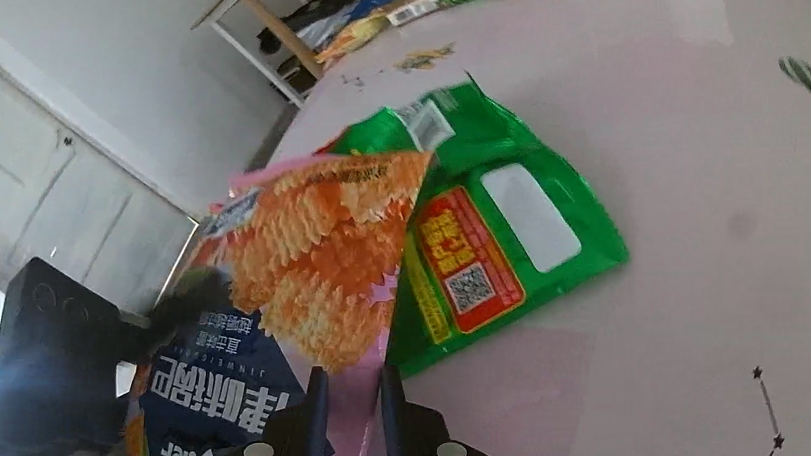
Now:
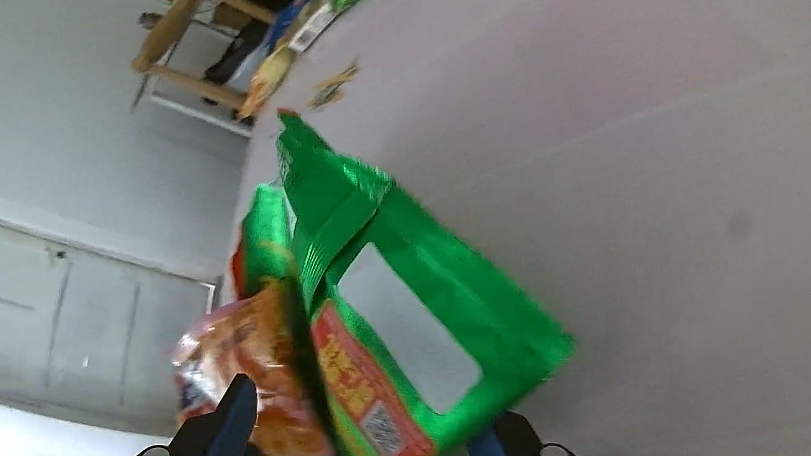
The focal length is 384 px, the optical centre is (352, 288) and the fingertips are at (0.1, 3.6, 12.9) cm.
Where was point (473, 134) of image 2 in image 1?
[551, 120]
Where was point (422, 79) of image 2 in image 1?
[512, 74]
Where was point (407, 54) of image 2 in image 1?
[503, 54]
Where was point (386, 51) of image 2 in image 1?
[481, 46]
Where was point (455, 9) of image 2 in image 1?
[553, 35]
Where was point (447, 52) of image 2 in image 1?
[539, 62]
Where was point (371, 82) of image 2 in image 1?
[463, 64]
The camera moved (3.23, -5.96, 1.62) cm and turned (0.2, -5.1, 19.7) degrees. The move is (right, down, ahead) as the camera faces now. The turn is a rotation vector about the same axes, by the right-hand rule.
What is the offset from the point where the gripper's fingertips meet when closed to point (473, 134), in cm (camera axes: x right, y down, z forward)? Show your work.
Same point in image 1: (551, 120)
Lens distortion: too large to triangulate
Estimated depth ~ 15.6 cm
Right of the camera ~ 5.4 cm
Down from the camera ~ -6.9 cm
Offset = (right, down, depth) - fingertips = (5.4, -6.9, 15.6) - (0.1, 3.6, 12.9) = (5.3, -10.5, 2.7) cm
Would closing now pinch that exact spot? no
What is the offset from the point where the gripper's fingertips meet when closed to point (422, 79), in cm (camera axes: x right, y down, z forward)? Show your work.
Same point in image 1: (512, 74)
Lens distortion: too large to triangulate
Estimated depth ~ 19.7 cm
Right of the camera ~ 4.1 cm
Down from the camera ~ -12.2 cm
Offset = (right, down, depth) - fingertips = (4.1, -12.2, 19.7) - (0.1, 3.6, 12.9) = (4.0, -15.8, 6.8) cm
Would closing now pinch that exact spot? no
